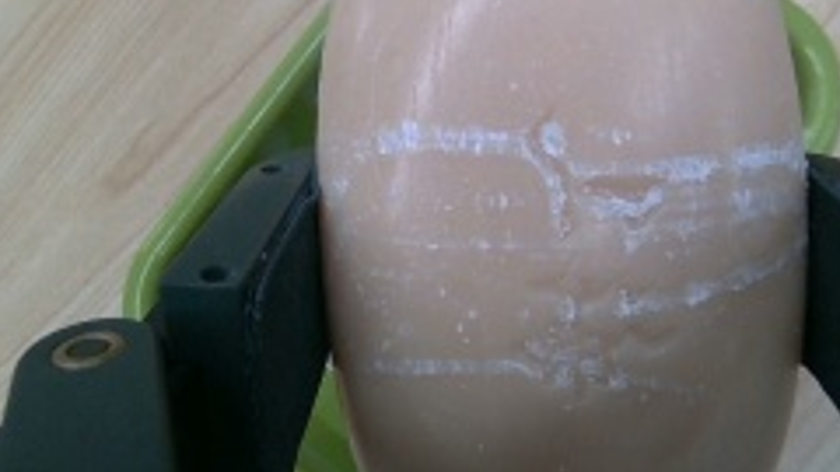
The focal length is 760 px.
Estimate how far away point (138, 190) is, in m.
0.189
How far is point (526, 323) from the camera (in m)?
0.071
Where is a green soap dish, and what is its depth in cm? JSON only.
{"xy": [239, 148], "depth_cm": 14.8}
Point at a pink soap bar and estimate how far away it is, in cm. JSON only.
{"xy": [558, 208], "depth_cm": 6.9}
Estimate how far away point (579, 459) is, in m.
0.073
